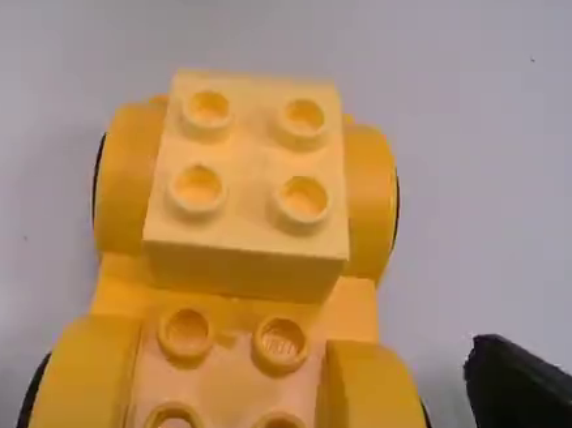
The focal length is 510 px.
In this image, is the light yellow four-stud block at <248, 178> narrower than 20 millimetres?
nope
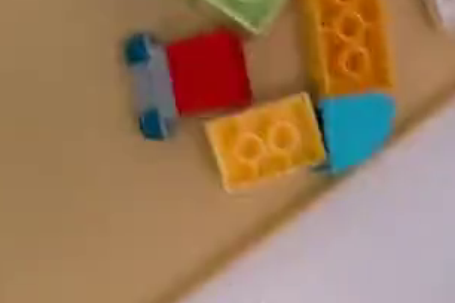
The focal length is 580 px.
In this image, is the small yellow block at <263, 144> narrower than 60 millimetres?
yep
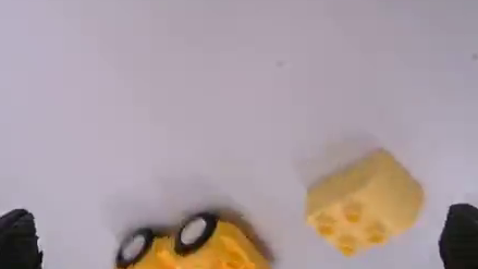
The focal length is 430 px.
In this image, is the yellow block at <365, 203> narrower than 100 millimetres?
yep
